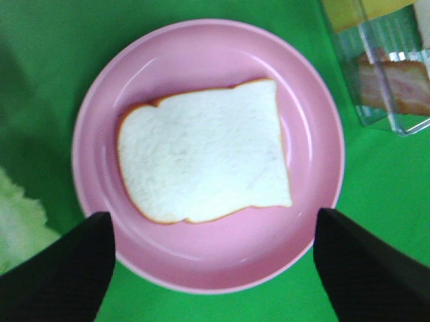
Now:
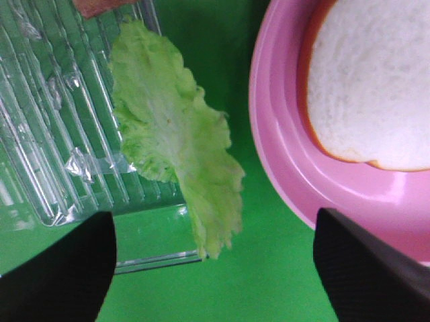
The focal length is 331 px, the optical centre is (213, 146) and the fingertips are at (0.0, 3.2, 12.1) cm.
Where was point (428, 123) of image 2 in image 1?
[211, 184]
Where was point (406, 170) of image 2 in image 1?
[210, 220]
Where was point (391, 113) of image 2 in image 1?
[185, 182]
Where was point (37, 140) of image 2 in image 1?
out of view
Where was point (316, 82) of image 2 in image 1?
[128, 172]
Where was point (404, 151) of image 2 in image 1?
[204, 207]
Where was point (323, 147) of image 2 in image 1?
[148, 217]
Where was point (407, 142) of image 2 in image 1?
[203, 200]
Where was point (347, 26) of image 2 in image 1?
[138, 132]
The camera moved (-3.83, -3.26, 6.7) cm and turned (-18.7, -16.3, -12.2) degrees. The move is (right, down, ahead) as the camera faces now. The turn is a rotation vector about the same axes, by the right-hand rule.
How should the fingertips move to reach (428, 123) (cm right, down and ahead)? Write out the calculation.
In image 1: (211, 184)
Lens distortion: small
Corrected for the turn = (211, 184) rotated by (18.7, 16.3, 12.2) degrees = (312, 83)
Parallax in x = 312 − 428 = -116 px
Pixels from centre = 312 − 213 = 99 px
Depth = (focal length × move right − pixels from centre × move ahead) ÷ parallax = (331 × (-3.83) − 99 × 6.7) ÷ (-116) = (-1267.73 − 663.3) ÷ (-116) = -1931.03 ÷ (-116) = 16.6 cm
Right of the camera = (x − centre x) × depth ÷ focal length = (428 − 213) × 16.6 ÷ 331 = 10.8 cm
Down from the camera = (y − centre y) × depth ÷ focal length = (123 − 146) × 16.6 ÷ 331 = -1.2 cm
Offset = (right, down, depth) − fingertips = (10.8, -1.2, 16.6) − (0.0, 3.2, 12.1) = (10.8, -4.4, 4.5) cm
Would closing now pinch that exact spot? no
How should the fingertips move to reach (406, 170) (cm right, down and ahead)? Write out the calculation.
In image 1: (210, 220)
Lens distortion: small
Corrected for the turn = (210, 220) rotated by (18.7, 16.3, 12.2) degrees = (301, 119)
Parallax in x = 301 − 406 = -105 px
Pixels from centre = 301 − 213 = 88 px
Depth = (focal length × move right − pixels from centre × move ahead) ÷ parallax = (331 × (-3.83) − 88 × 6.7) ÷ (-105) = (-1267.73 − 589.6) ÷ (-105) = -1857.33 ÷ (-105) = 17.7 cm
Right of the camera = (x − centre x) × depth ÷ focal length = (406 − 213) × 17.7 ÷ 331 = 10.3 cm
Down from the camera = (y − centre y) × depth ÷ focal length = (170 − 146) × 17.7 ÷ 331 = 1.3 cm
Offset = (right, down, depth) − fingertips = (10.3, 1.3, 17.7) − (0.0, 3.2, 12.1) = (10.3, -1.9, 5.6) cm
Would closing now pinch that exact spot? no
